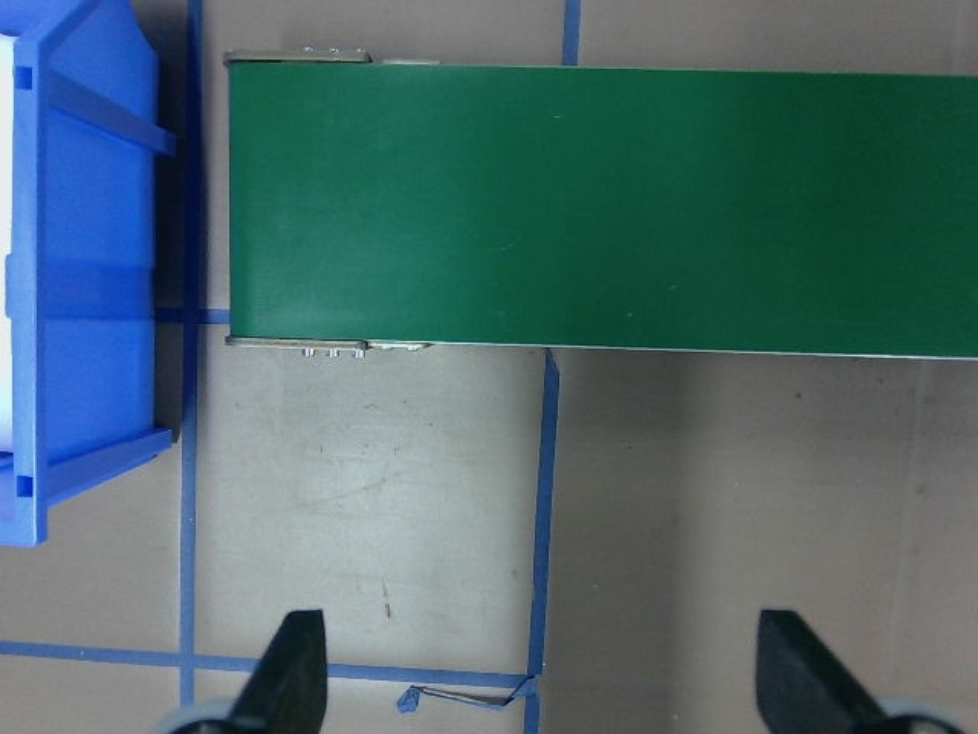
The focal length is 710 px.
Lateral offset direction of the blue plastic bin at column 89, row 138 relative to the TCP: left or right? Left
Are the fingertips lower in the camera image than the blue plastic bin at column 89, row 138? Yes
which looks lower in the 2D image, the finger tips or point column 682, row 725 Point column 682, row 725
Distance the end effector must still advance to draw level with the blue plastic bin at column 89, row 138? About 23.0cm
